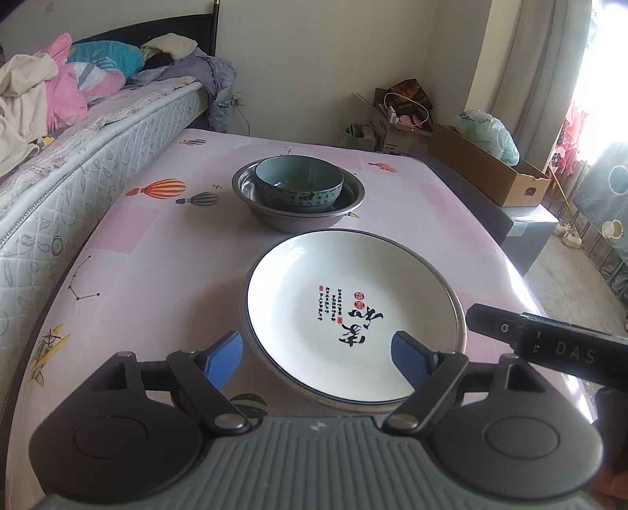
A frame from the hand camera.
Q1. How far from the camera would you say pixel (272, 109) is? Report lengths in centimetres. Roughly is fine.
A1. 166

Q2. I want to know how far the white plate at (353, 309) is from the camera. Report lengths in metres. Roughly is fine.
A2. 0.26

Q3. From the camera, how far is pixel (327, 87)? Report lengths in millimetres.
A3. 1582

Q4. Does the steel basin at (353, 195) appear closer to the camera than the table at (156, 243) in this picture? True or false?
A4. false

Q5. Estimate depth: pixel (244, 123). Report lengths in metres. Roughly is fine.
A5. 1.71

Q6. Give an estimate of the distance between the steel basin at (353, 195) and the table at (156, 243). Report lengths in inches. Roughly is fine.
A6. 10

